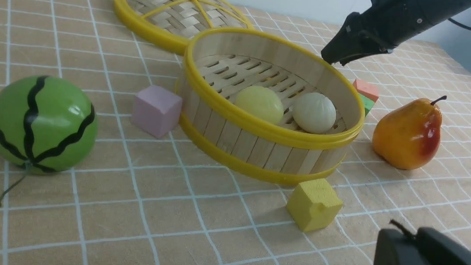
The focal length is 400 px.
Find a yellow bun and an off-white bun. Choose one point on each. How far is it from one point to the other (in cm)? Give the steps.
Yellow bun: pixel (258, 104), depth ≈ 41.6 cm
Off-white bun: pixel (314, 112), depth ≈ 44.1 cm
Offset in the image plane ≈ 6.3 cm
Depth offset = 44.1 - 41.6 = 2.5 cm
Distance = √(offset in the image plane² + depth offset²) = √(6.3² + 2.5²) = 6.8 cm
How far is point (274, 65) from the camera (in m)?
0.56
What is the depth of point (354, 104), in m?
0.49
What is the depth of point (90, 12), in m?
0.55
